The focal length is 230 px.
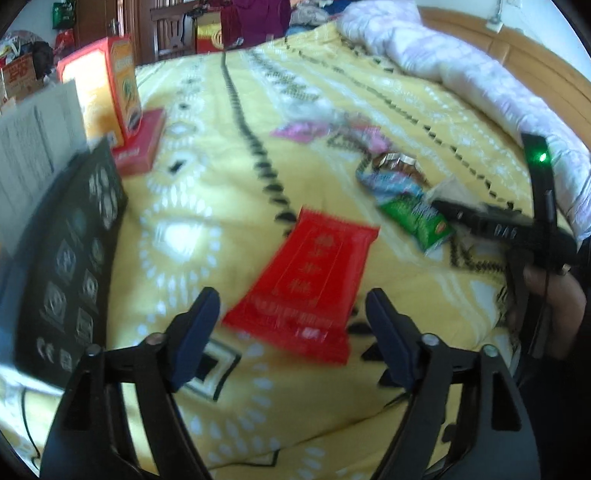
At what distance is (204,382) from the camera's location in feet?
0.311

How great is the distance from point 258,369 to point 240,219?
113 mm

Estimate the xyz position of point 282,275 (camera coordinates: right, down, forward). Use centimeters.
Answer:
(-0.8, 2.2, 14.1)

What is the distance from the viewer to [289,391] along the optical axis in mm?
98

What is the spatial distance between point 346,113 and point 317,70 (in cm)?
35.6

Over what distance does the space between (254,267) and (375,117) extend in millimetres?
354

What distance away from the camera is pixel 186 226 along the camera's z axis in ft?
0.544

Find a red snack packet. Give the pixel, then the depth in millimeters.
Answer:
[306,282], 138 millimeters

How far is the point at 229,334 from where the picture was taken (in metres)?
0.115

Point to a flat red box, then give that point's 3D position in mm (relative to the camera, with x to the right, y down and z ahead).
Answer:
(141, 149), at (-176, -103, 210)

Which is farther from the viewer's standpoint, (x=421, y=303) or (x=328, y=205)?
(x=328, y=205)

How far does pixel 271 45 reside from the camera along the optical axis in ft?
2.870

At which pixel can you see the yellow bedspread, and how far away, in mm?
(224,145), 244 mm

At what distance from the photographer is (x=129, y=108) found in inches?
7.61

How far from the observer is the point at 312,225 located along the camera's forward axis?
168 millimetres

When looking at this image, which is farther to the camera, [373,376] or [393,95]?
[393,95]

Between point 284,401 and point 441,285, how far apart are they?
0.408 ft

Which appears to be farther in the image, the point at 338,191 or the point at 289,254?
the point at 338,191

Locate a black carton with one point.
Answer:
[73,259]

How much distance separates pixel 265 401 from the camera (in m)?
0.094

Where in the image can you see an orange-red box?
(107, 88)

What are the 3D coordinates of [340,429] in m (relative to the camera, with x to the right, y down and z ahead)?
(0.025, 0.101, 0.091)
